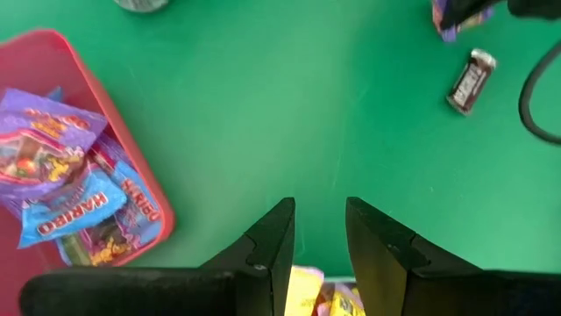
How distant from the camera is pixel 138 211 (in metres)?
0.233

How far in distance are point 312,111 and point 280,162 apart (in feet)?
0.208

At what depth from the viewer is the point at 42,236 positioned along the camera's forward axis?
20.6 cm

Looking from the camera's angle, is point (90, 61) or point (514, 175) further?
point (514, 175)

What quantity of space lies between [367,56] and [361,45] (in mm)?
15

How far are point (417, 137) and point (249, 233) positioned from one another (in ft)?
0.906

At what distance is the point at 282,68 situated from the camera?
0.300m

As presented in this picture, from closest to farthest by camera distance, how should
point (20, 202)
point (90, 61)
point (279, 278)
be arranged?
point (279, 278), point (20, 202), point (90, 61)

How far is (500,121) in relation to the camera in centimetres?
31.5

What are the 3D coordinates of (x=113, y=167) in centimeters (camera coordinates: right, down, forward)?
(-15.0, 0.6, 25.0)

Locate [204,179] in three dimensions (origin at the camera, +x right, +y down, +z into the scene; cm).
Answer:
(-7.4, 1.8, 26.8)

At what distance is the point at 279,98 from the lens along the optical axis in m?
0.293

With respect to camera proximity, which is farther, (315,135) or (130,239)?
(315,135)

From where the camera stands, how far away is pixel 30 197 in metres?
0.201

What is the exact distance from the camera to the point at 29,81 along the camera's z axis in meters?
0.233

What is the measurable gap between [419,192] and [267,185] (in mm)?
154

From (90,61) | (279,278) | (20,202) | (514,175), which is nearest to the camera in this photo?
(279,278)

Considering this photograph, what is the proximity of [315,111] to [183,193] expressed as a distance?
15.3 centimetres

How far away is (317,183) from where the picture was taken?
279 millimetres

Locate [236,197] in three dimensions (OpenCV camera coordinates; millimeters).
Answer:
(-44, 35, 268)

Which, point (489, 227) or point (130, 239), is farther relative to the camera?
point (489, 227)

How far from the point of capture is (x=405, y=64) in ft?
1.041
